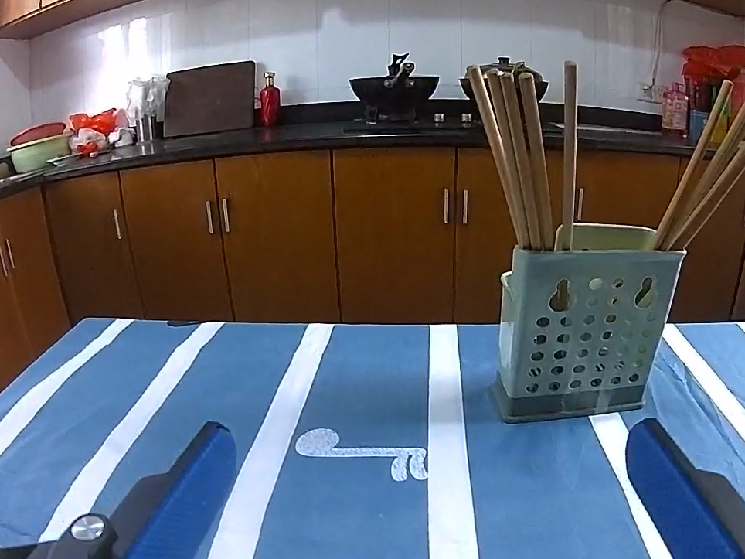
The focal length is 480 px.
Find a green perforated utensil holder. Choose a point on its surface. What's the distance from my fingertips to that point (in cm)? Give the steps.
Where the fingertips would meet: at (432, 419), depth ≈ 13.1 cm
Green perforated utensil holder: at (582, 319), depth ≈ 33.3 cm
Ahead = object depth - fingertip depth = 33.3 - 13.1 = 20.2 cm
Right of the fingertips ≈ 10.8 cm
Down from the fingertips ≈ -1.8 cm
Distance = √(ahead² + right² + down²) = √(20.2² + 10.8² + (-1.8)²) = 23.0 cm
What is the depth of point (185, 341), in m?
0.47
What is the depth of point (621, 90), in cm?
187.6
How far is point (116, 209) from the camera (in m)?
1.36
